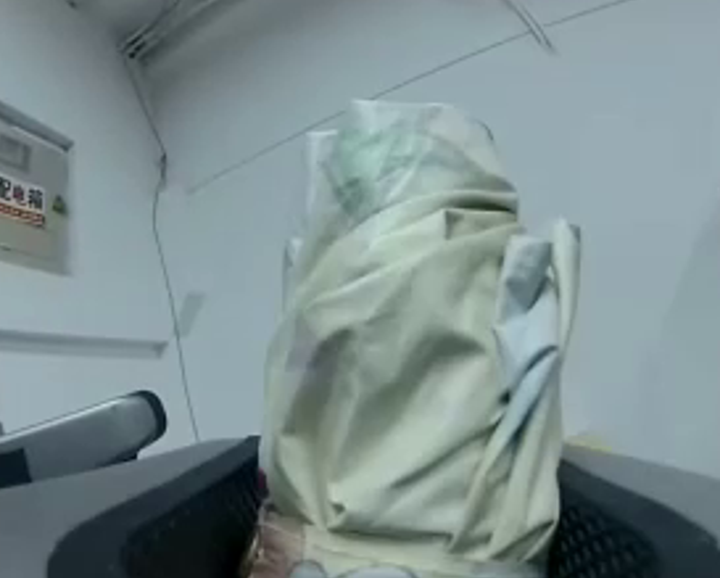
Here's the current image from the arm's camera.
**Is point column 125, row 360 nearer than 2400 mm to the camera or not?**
Yes

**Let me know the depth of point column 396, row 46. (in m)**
1.489 m

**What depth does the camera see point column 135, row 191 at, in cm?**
154.3 cm

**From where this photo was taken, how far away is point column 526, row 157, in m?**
1.270 m

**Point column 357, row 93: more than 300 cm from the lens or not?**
No

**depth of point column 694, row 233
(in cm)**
105.6 cm

